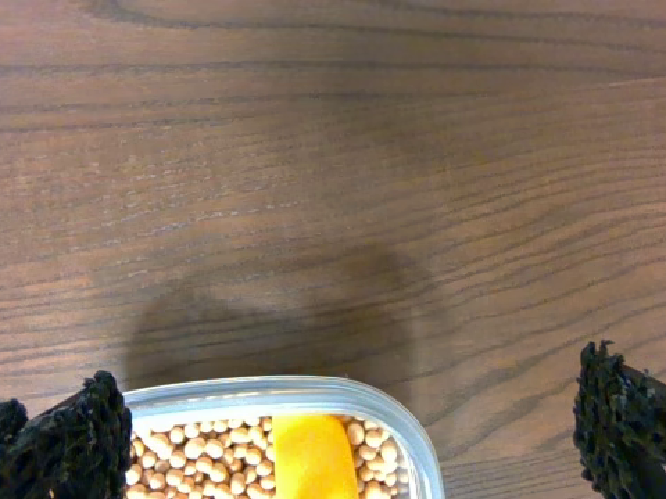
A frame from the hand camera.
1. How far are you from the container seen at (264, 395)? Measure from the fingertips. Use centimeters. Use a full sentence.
The container seen at (264, 395) is located 7.5 centimeters from the end effector's fingertips.
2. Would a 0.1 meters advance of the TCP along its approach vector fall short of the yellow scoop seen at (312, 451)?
No
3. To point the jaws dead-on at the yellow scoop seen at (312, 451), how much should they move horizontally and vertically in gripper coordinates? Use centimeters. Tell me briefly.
You'd move 1.0 centimeters left and 7.0 centimeters down.
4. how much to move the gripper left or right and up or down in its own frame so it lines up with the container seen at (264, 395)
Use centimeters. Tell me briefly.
It's 2.7 centimeters left and 4.5 centimeters down.
